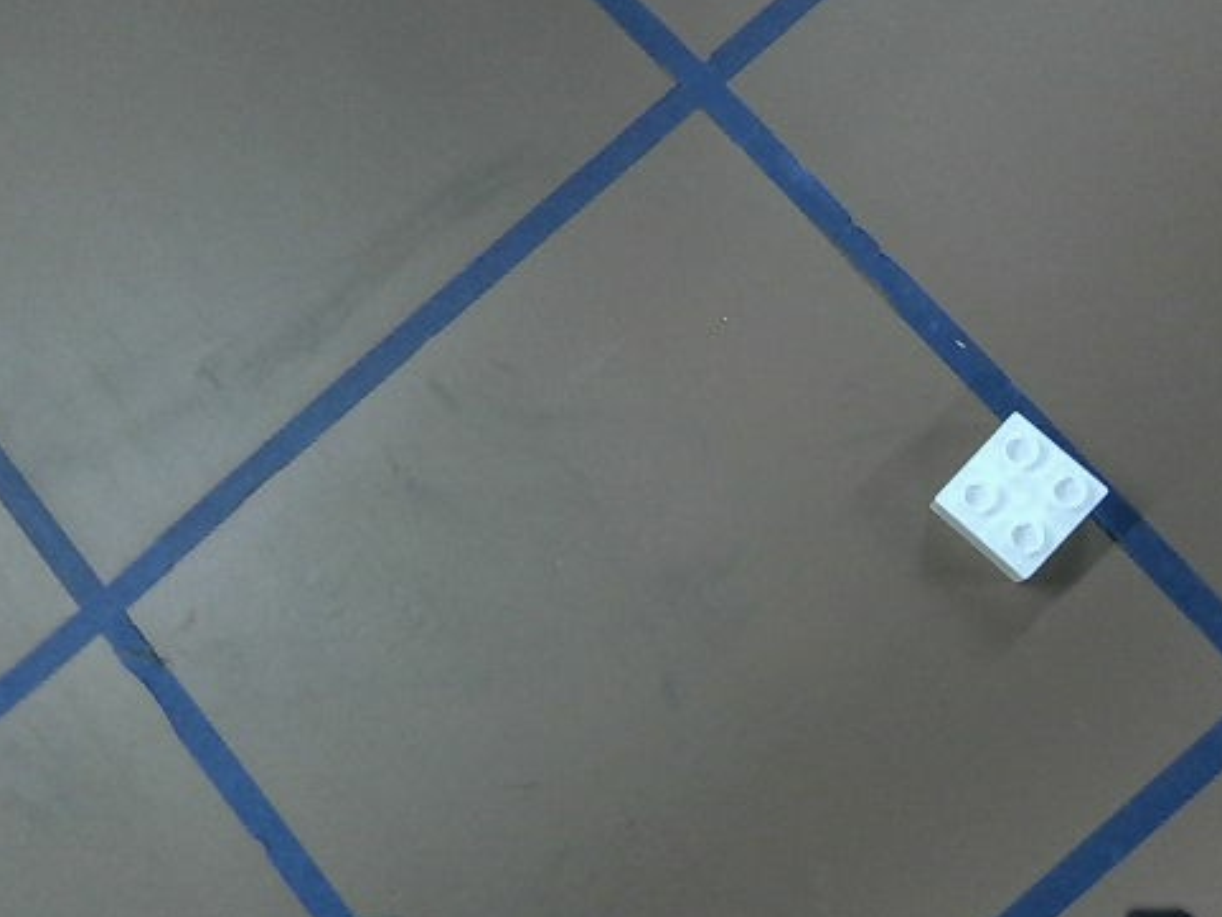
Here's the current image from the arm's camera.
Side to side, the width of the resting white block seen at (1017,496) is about 3 cm.
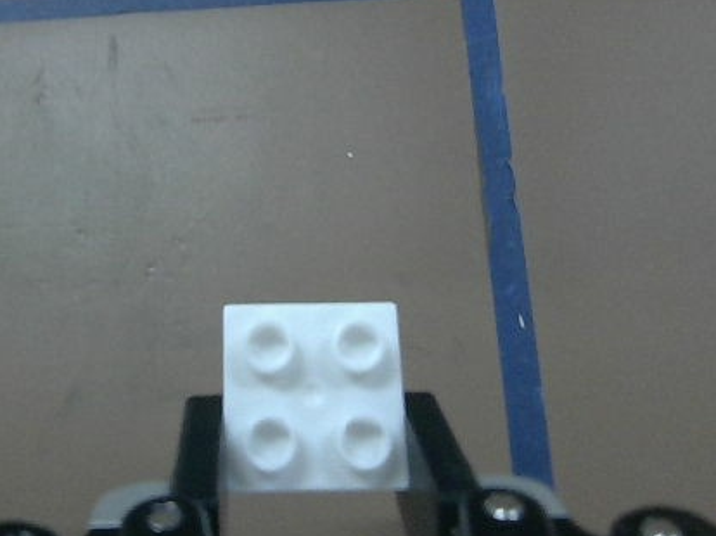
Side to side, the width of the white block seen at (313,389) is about 3 cm.
